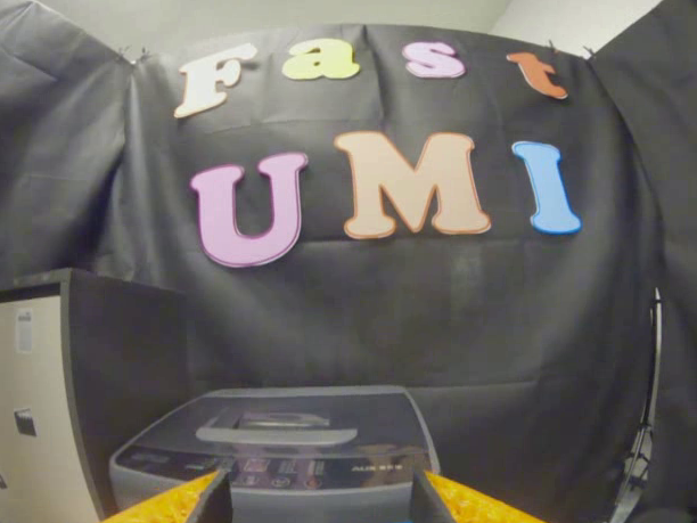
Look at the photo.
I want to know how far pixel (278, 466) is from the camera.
31.8 cm.
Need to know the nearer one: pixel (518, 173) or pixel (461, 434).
Pixel (461, 434), I think.
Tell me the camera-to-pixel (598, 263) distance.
About 77.5 cm.
